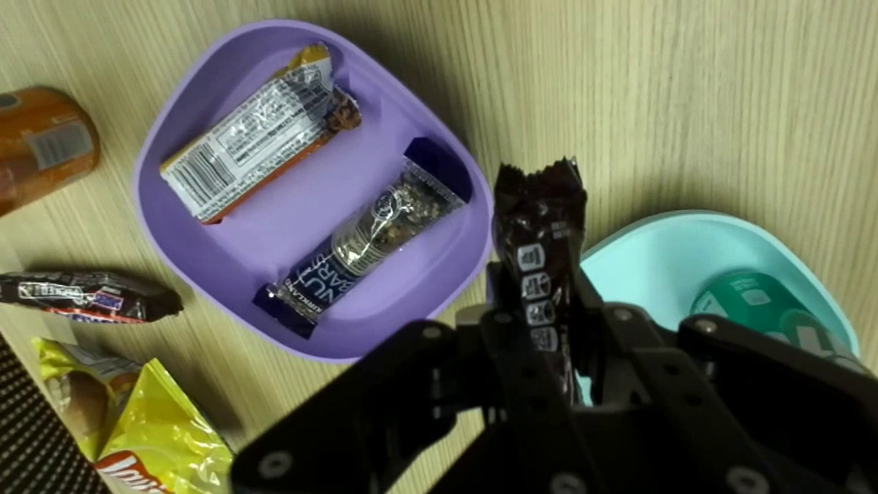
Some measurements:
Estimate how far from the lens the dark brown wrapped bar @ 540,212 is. 145 millimeters.
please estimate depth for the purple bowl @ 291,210 311 millimeters.
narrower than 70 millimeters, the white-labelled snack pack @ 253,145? Yep.
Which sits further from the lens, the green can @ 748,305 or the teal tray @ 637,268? The teal tray.
